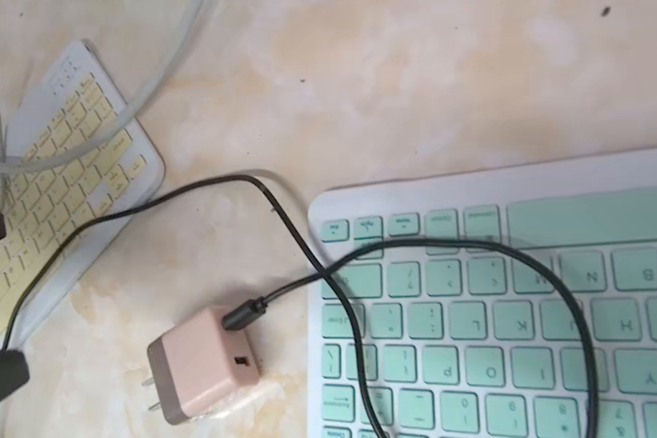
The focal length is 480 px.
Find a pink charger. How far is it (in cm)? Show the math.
Pixel: (204, 365)
Edges: (158, 395), (249, 338)
Size in the image = √((249 − 158)² + (395 − 338)²) = 107 px
True size ≈ 5.2 cm
Distance = focal length × true size ÷ size in the image = 480 × 5.2 ÷ 107 = 23.3 cm
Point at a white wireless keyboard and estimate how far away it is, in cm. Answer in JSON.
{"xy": [650, 328], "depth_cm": 17.8}
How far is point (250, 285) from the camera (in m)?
0.261
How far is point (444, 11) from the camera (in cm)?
24.5
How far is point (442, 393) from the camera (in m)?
0.203
